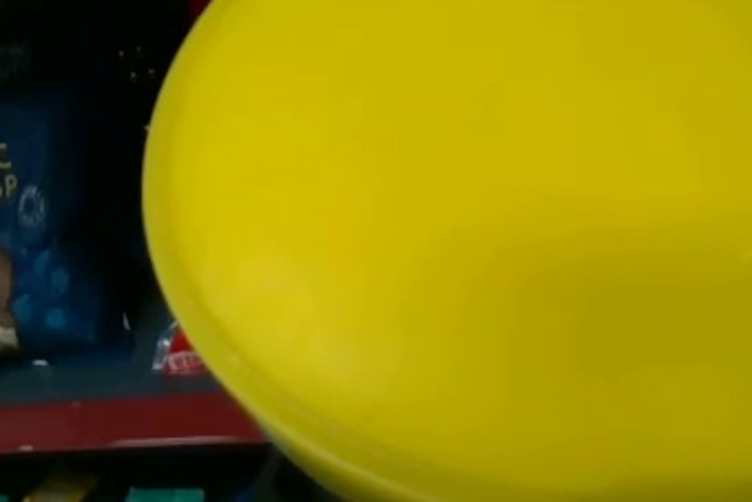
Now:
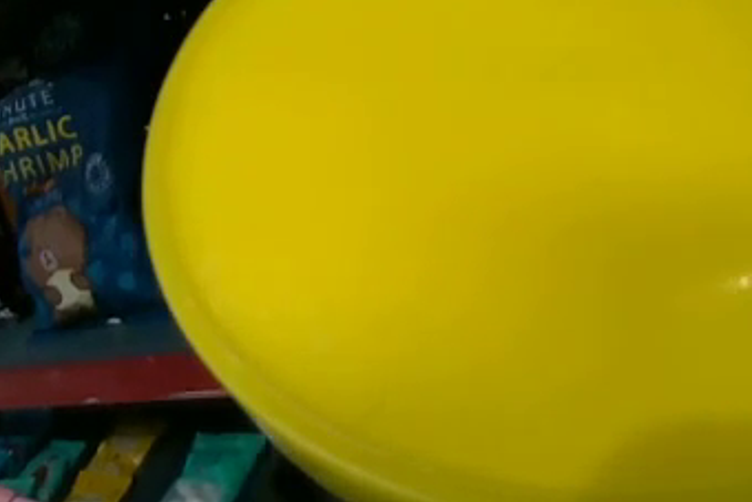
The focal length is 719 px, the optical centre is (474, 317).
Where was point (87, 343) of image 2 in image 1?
[13, 386]
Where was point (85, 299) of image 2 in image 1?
[8, 338]
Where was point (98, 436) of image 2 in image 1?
[22, 490]
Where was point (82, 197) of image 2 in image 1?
[14, 230]
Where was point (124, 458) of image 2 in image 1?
out of view
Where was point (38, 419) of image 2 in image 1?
out of view
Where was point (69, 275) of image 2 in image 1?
out of view
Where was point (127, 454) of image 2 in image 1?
out of view
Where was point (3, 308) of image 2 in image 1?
out of view
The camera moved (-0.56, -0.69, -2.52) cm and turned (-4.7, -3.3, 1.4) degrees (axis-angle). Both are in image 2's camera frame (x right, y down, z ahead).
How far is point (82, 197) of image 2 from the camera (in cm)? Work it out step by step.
Same point in image 1: (14, 230)
Lens distortion: too large to triangulate
Estimated depth ~ 64.2 cm
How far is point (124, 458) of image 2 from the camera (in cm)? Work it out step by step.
Same point in image 1: out of view, so can't triangulate
Estimated depth ~ 109.8 cm
